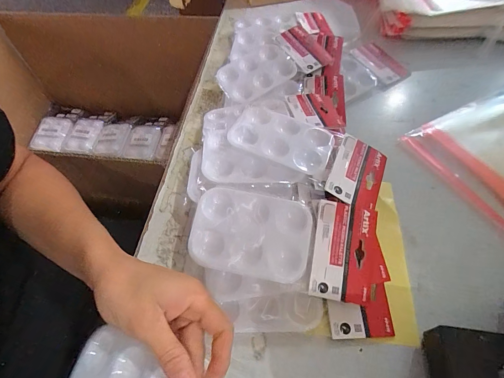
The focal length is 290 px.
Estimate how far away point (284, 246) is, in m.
0.302
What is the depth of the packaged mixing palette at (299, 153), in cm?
35.6
